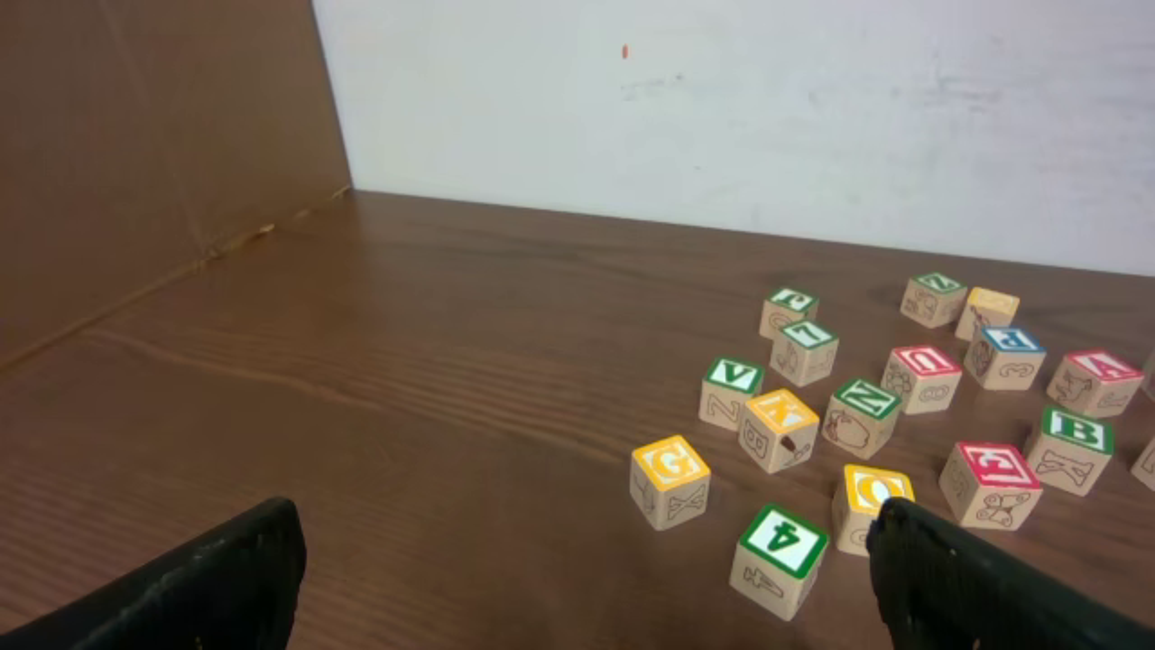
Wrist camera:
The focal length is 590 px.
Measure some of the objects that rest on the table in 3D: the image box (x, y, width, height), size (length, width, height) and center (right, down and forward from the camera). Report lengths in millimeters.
- wooden alphabet block: [729, 504, 99, 117], [31, 31, 30], [89, 108, 258] mm
- wooden alphabet block: [630, 435, 81, 96], [32, 31, 31], [46, 82, 299] mm
- wooden alphabet block: [738, 388, 81, 85], [32, 30, 31], [112, 62, 328] mm

